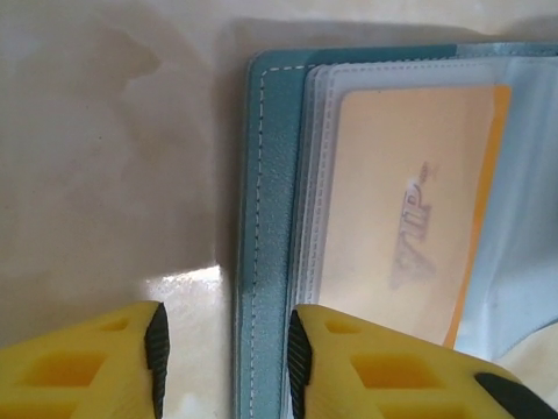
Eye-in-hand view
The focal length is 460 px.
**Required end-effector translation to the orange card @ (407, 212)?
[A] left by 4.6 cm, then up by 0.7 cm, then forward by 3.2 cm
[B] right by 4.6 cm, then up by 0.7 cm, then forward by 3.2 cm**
[B]

